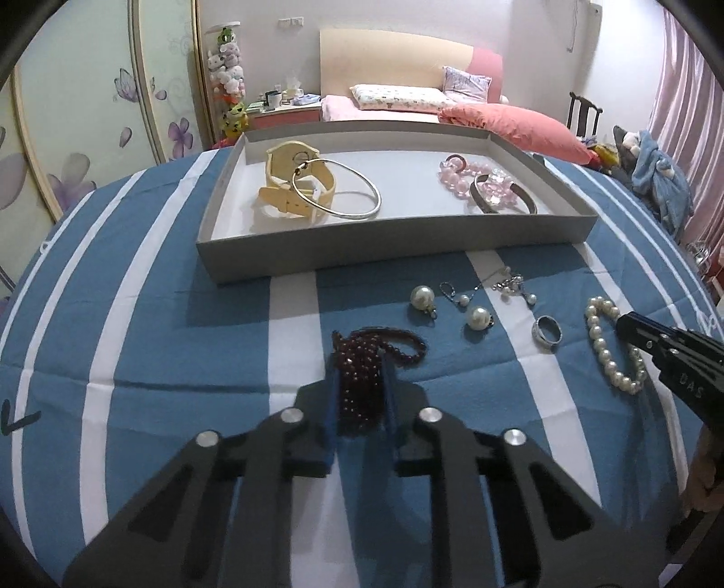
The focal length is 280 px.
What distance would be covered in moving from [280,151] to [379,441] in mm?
225

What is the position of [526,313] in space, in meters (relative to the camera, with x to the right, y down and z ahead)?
(0.106, 0.011, 0.156)

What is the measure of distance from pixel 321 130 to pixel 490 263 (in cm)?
23.8

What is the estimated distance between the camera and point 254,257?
0.15 meters

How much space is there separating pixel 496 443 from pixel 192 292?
179 millimetres

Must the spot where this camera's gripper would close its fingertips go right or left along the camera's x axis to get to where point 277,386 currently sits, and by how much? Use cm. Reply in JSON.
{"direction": "left", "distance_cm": 4.0}

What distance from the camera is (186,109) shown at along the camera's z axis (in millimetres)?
1235

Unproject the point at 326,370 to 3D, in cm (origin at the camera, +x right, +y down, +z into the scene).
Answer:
(-1.7, 3.6, 13.0)

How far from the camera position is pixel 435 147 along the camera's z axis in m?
0.31

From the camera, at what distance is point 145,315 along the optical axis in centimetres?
14.3

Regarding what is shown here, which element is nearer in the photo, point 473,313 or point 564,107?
point 473,313

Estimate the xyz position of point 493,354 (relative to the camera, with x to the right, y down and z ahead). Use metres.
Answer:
(0.072, 0.032, 0.137)

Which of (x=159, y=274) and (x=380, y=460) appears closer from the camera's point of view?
(x=380, y=460)

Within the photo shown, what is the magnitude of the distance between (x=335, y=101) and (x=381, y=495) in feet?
6.69

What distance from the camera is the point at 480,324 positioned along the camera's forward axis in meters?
0.14

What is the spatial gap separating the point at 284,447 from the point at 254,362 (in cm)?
7.5

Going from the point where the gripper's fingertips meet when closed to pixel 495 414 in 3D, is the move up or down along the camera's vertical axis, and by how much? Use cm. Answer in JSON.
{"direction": "down", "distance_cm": 2.4}

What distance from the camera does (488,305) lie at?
159 millimetres

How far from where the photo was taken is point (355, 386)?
112 millimetres

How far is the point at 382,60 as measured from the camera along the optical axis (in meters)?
1.49

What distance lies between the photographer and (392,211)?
214 mm

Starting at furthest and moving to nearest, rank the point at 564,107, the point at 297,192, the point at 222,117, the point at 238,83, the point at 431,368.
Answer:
the point at 564,107 → the point at 222,117 → the point at 238,83 → the point at 297,192 → the point at 431,368

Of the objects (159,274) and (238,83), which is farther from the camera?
(238,83)

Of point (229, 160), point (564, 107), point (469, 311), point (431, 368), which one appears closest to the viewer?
point (431, 368)

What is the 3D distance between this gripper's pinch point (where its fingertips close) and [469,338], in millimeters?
62

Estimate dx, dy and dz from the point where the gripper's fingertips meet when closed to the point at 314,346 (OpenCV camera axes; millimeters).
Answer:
(-23, -9, 8)

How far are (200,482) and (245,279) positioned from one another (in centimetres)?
13.2
